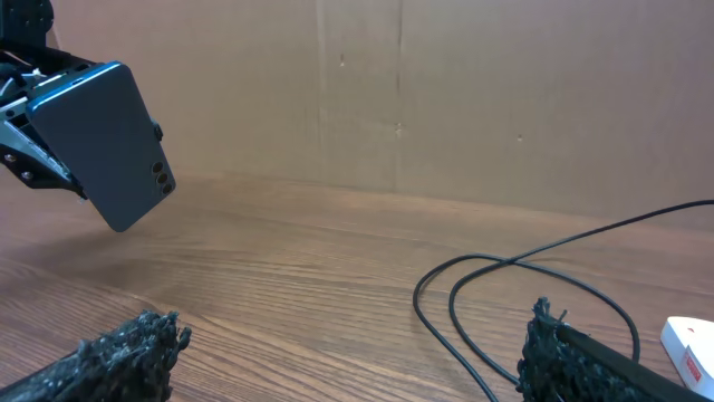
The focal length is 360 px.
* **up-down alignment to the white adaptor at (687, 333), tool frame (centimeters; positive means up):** -15.9
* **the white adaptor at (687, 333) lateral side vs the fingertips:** right
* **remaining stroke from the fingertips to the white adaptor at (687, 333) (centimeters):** 16.1
